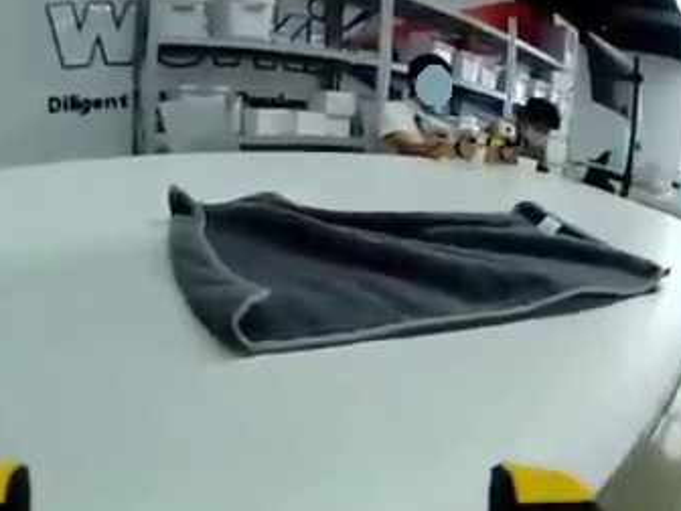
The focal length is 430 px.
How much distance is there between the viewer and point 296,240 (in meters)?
0.435

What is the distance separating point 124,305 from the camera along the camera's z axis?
0.991ft

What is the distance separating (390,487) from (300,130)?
260.4 centimetres

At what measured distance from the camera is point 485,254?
1.636ft

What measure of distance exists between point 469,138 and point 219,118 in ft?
3.510

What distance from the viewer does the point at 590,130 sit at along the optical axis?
16.846 feet

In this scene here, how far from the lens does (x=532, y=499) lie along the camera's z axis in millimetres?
85

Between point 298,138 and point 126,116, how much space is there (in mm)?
1156

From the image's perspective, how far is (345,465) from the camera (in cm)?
18.6

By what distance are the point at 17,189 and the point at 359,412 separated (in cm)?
80.2

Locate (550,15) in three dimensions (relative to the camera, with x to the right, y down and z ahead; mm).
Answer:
(2912, -3193, 4541)

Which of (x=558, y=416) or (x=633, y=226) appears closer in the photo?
(x=558, y=416)

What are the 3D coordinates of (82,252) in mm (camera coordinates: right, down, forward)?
(-272, -6, 392)

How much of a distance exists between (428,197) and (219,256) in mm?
548

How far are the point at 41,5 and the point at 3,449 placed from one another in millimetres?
2896

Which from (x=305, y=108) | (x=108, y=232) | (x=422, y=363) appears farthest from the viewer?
(x=305, y=108)

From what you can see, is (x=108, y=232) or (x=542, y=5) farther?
(x=542, y=5)

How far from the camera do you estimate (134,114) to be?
8.081 ft

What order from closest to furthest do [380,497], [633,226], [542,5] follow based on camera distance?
[380,497] → [633,226] → [542,5]

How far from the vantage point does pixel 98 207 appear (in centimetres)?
55.6

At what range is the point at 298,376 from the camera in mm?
252

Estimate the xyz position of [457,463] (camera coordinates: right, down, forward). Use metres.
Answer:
(0.062, 0.104, 0.194)

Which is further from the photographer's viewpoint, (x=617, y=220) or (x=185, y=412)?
(x=617, y=220)
